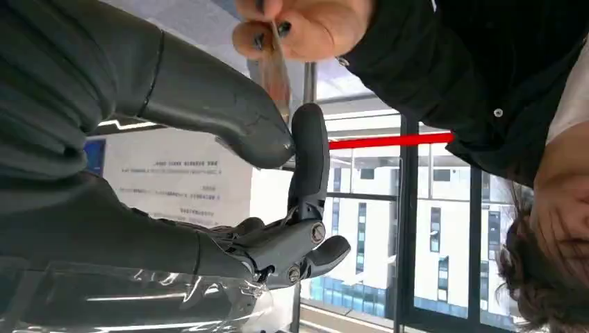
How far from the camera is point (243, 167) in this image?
3365 mm

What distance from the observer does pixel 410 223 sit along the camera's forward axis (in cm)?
319.3
